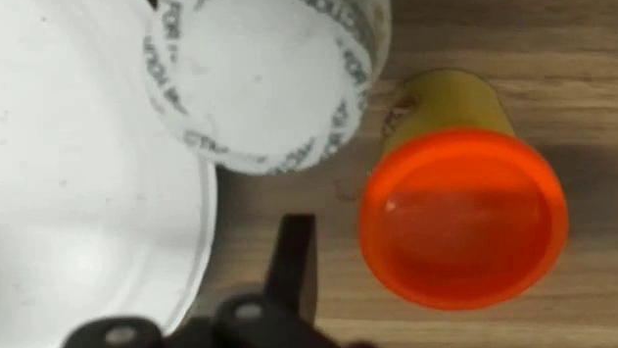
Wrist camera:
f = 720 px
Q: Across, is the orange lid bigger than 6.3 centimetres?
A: no
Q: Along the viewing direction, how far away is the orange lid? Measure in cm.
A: 17.5 centimetres
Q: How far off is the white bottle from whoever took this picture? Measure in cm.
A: 12.0 centimetres
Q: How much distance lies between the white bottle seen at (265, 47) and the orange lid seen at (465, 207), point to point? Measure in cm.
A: 7.5 centimetres
